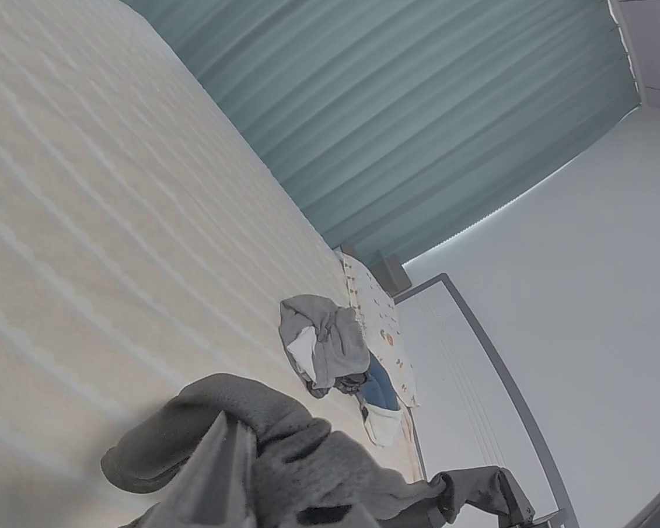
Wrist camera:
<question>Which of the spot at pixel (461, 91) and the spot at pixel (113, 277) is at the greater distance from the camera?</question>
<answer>spot at pixel (461, 91)</answer>
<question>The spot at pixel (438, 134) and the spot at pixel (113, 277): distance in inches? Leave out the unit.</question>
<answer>69.5</answer>
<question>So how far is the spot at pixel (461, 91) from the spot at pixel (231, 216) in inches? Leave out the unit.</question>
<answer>60.1</answer>
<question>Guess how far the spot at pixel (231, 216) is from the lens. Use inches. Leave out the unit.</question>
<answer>27.9</answer>
